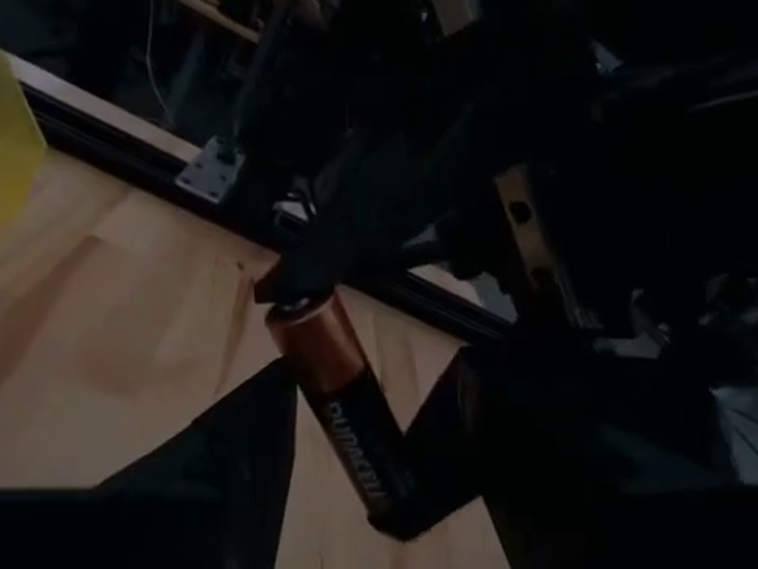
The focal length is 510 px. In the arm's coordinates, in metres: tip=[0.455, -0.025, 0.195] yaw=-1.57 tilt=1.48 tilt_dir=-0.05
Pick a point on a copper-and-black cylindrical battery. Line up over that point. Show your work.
Copper-and-black cylindrical battery: pixel (338, 402)
Going straight down, the gripper lands: below the image
Gap right in the image ≈ -0.010 m
Gap up in the image ≈ -0.016 m, ignoring height (the point only appears above the landing spot because of the viewpoint)
Image right, in the arm's axes = (cos(yaw), sin(yaw)) = (cos(-1.57), sin(-1.57)) = (0.001, -1.000)
Image up, in the arm's axes = (-sin(yaw), cos(yaw)) = (1.000, 0.001)
Move = gap right · image right + gap up · image up = -0.010 · (0.001, -1.000) + (-0.016) · (1.000, 0.001) = (-0.016, 0.010) m
Goal = tip + move = (0.455, -0.025) + (-0.016, 0.010) = (0.439, -0.015) m
Length of the move = √((-0.016)² + 0.010²) = 0.019 m
Lined up to begin with (within 0.02 m)? 0.019 < 0.02, so yes
